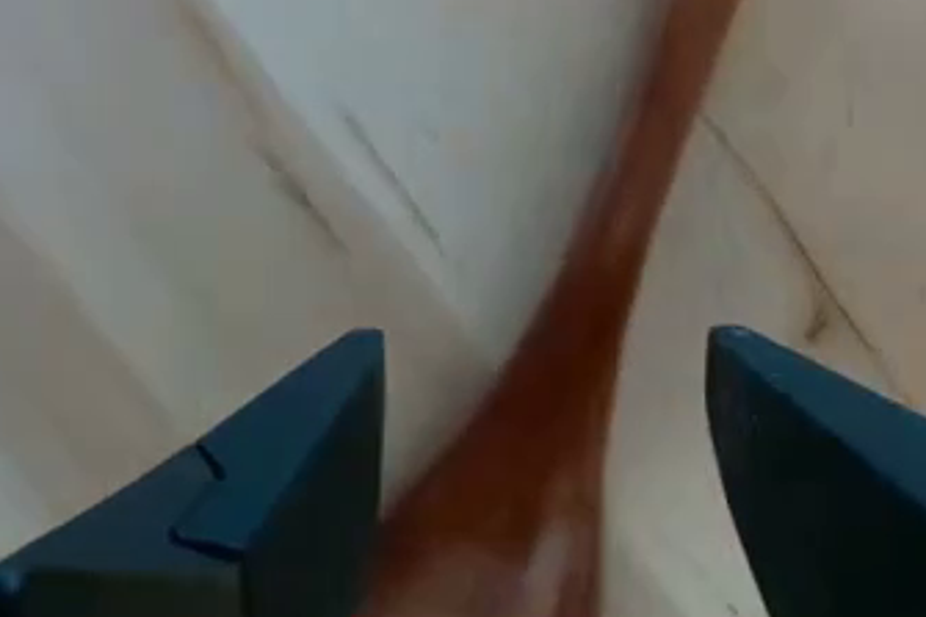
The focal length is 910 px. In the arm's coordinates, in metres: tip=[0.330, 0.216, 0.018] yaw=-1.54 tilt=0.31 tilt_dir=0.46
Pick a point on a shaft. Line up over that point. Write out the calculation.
Shaft: at (554, 421)
Where the gripper would land: (573, 337)
Error right in the image: about -0.002 m
Error up in the image: about -0.013 m
Image right, in the arm's axes = (cos(yaw), sin(yaw)) = (cos(-1.54), sin(-1.54)) = (0.031, -1.000)
Image up, in the arm's axes = (-sin(yaw), cos(yaw)) = (1.000, 0.031)
Move = error right * image right + error up * image up = -0.002 * (0.031, -1.000) + (-0.013) * (1.000, 0.031) = (-0.013, 0.002) m
New position = tip + move = (0.330, 0.216) + (-0.013, 0.002) = (0.317, 0.218) m
Length of the move = sqrt((-0.013)^2 + 0.002^2) = 0.013 m
Lined up to begin with (within 0.02 m)? 0.013 < 0.02, so yes
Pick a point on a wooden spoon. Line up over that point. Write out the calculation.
Wooden spoon: at (664, 172)
Where the gripper would land: (573, 337)
Error right in the image: about 0.013 m
Error up in the image: about 0.024 m
Image right, in the arm's axes = (cos(yaw), sin(yaw)) = (cos(-1.54), sin(-1.54)) = (0.031, -1.000)
Image up, in the arm's axes = (-sin(yaw), cos(yaw)) = (1.000, 0.031)
Move = error right * image right + error up * image up = 0.013 * (0.031, -1.000) + 0.024 * (1.000, 0.031) = (0.024, -0.012) m
New position = tip + move = (0.330, 0.216) + (0.024, -0.012) = (0.354, 0.204) m
Length of the move = sqrt(0.024^2 + (-0.012)^2) = 0.027 m
Lined up to begin with (within 0.02 m)? 0.027 >= 0.02, so no
